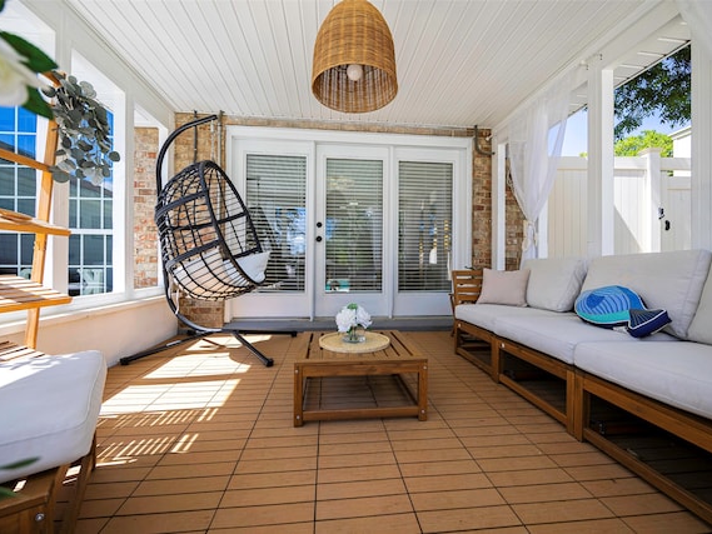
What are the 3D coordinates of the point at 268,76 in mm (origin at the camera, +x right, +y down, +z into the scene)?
(-786, -1708, 3035)

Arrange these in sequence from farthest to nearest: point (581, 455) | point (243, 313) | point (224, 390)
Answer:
point (243, 313) → point (224, 390) → point (581, 455)

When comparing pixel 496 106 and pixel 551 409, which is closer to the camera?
pixel 551 409

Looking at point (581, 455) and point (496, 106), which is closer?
point (581, 455)

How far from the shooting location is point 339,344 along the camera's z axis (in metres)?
1.94

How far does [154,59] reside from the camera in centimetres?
278

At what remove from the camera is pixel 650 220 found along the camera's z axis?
3.95m

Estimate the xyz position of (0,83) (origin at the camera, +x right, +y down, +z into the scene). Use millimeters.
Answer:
(-320, -165, 304)

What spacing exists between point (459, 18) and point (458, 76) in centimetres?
75

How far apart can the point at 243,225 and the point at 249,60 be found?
5.46 feet

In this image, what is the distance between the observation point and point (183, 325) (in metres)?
3.64

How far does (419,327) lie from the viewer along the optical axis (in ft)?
12.7

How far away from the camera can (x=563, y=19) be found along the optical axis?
90.4 inches

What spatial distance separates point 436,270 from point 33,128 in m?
3.84

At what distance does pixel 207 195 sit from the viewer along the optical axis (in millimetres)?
2346

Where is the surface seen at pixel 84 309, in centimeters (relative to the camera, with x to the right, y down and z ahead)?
(-187, 29, 233)

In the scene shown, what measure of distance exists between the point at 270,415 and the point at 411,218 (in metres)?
2.95

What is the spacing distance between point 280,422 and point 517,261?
131 inches

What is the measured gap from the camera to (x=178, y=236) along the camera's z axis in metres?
3.39

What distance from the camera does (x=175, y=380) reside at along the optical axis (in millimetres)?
2270

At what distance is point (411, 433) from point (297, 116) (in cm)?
348

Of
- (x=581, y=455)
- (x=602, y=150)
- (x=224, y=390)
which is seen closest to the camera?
(x=581, y=455)
